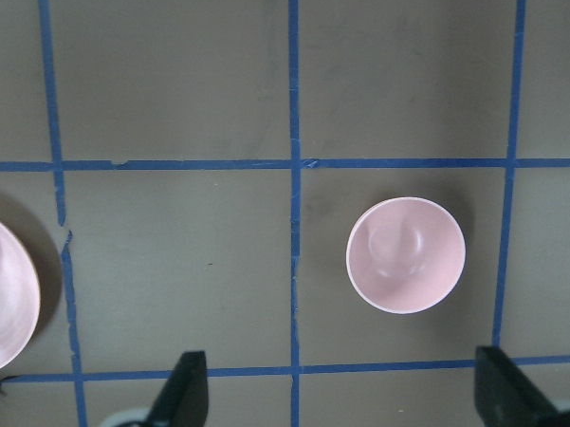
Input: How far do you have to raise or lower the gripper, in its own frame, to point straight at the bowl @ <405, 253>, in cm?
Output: 3.4 cm down
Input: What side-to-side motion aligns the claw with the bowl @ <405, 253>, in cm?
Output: 9.5 cm right
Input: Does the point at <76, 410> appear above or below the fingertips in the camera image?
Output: below
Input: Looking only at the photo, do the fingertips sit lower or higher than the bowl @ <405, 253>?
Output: lower
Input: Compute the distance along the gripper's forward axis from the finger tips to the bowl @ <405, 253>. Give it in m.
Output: roughly 0.321 m
